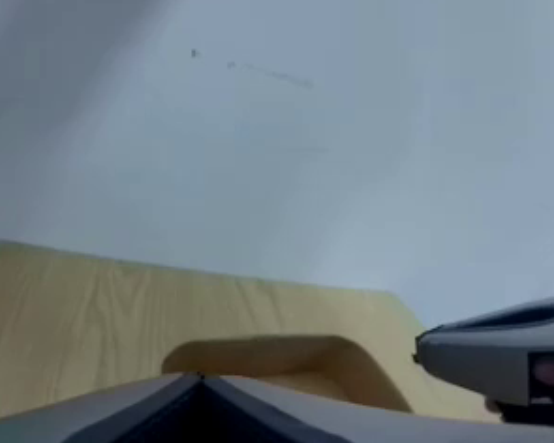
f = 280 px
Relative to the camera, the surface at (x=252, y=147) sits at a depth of 30 centimeters.
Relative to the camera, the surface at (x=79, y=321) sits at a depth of 20 centimeters.
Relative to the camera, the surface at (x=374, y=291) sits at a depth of 45 centimeters.
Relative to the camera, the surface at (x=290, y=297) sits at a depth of 36 centimeters.
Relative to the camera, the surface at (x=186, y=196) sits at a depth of 30 centimeters.
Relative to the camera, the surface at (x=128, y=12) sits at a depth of 21 centimeters.
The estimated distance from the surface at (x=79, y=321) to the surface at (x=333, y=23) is 39 centimeters.
